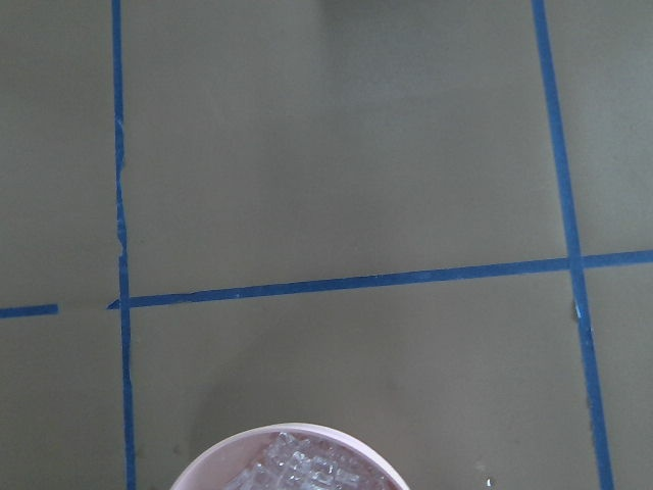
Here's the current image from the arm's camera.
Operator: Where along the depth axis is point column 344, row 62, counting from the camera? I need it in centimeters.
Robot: 43.3 cm
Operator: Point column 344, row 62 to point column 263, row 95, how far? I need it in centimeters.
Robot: 8.1 cm
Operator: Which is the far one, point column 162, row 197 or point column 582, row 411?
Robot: Point column 162, row 197
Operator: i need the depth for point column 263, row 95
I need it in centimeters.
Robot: 44.5 cm
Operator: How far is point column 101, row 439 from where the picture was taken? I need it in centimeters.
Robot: 44.4 cm
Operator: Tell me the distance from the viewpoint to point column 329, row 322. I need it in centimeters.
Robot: 41.5 cm
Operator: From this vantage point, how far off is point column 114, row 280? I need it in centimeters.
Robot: 45.6 cm
